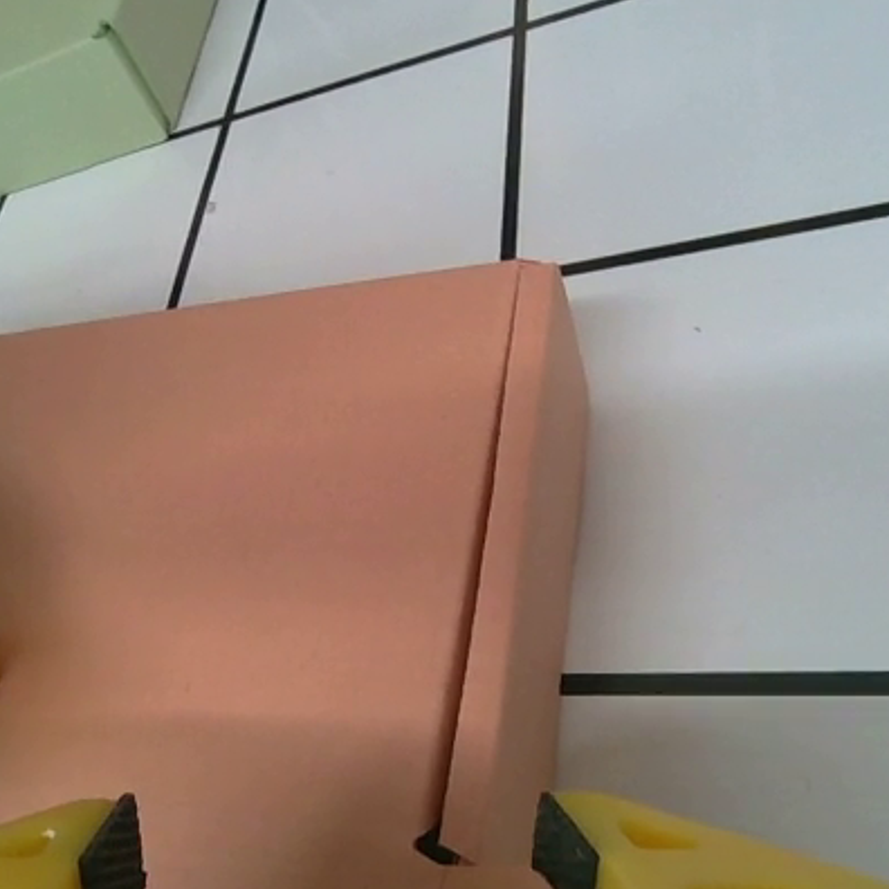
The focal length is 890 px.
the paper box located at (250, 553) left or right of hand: left
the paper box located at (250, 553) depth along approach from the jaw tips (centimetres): 6.4
